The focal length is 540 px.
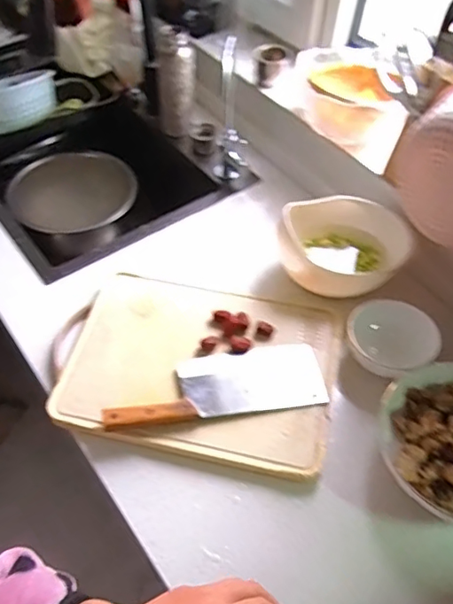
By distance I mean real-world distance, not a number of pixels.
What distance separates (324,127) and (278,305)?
33.6cm

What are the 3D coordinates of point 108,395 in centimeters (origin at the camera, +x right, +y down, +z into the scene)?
(-16.1, 12.8, 71.9)

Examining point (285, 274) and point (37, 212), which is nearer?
point (285, 274)

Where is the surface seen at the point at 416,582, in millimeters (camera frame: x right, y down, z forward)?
(219, 323, 603)

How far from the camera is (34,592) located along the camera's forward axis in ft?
1.151

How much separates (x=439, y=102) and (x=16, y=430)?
1.342 m

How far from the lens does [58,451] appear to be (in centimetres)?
152.6

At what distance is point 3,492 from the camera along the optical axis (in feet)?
4.859

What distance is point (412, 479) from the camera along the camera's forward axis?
0.643 m

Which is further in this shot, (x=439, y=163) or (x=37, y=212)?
(x=37, y=212)

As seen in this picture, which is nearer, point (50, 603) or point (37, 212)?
point (50, 603)

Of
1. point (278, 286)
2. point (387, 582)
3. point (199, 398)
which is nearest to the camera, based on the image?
point (387, 582)

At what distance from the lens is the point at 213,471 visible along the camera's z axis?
672 millimetres

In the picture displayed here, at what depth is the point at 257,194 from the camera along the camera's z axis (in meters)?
1.095

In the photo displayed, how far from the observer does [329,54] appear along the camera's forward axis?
104.6 cm

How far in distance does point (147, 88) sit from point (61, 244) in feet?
1.193

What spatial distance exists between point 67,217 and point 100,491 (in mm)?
793

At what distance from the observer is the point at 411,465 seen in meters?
0.653

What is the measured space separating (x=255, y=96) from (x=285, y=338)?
0.449m

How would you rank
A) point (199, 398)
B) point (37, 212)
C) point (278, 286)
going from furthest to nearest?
point (37, 212) → point (278, 286) → point (199, 398)

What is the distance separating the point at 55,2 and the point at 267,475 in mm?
819

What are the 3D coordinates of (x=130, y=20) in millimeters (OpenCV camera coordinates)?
(-182, -519, 1069)

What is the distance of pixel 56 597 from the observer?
352 millimetres
